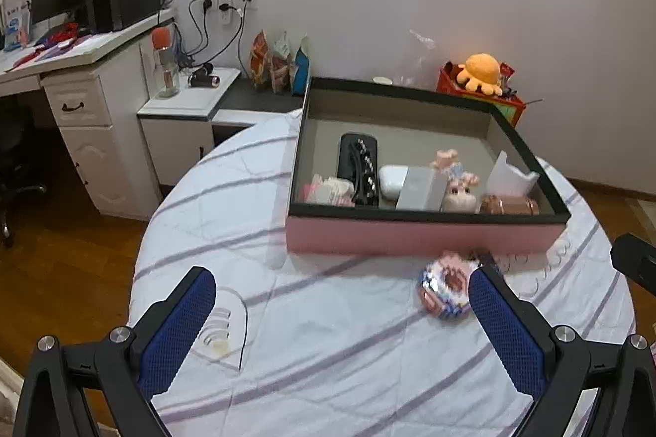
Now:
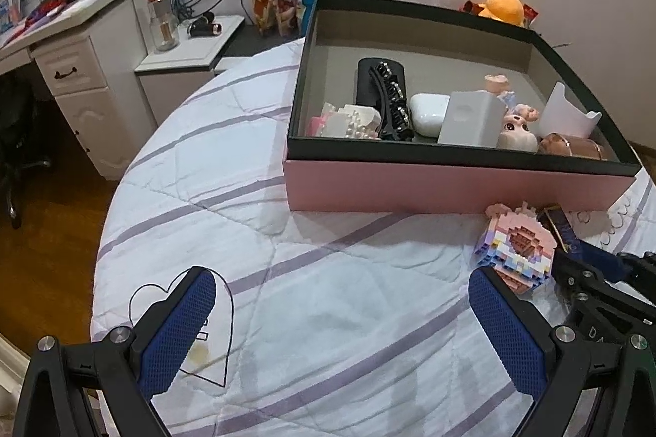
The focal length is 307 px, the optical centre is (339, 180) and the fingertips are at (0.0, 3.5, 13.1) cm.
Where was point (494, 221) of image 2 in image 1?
[435, 264]
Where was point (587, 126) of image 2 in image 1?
[525, 186]
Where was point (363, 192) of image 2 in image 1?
[340, 241]
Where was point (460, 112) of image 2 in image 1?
[413, 183]
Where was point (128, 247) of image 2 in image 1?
[163, 272]
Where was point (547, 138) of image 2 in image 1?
[488, 198]
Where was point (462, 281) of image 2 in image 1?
[410, 304]
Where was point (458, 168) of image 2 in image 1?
[409, 225]
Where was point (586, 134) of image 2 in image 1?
[524, 192]
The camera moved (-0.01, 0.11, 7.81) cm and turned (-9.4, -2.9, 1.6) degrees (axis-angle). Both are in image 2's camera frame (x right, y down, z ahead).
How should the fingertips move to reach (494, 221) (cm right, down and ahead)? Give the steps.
Match in image 1: (435, 264)
Lens distortion: too large to triangulate
Estimated depth ≈ 17.0 cm
Right of the camera ≈ 9.5 cm
Down from the camera ≈ 2.5 cm
Offset = (right, down, depth) - fingertips = (9.5, 2.5, 17.0) - (0.0, 3.5, 13.1) = (9.5, -1.0, 3.9) cm
Would closing now pinch that exact spot? no
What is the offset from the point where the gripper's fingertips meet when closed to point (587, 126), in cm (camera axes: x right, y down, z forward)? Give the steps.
Match in image 1: (525, 186)
Lens distortion: too large to triangulate
Estimated depth ≈ 20.1 cm
Right of the camera ≈ 21.9 cm
Down from the camera ≈ -4.8 cm
Offset = (right, down, depth) - fingertips = (21.9, -4.8, 20.1) - (0.0, 3.5, 13.1) = (21.9, -8.3, 7.0) cm
Would closing now pinch that exact spot? no
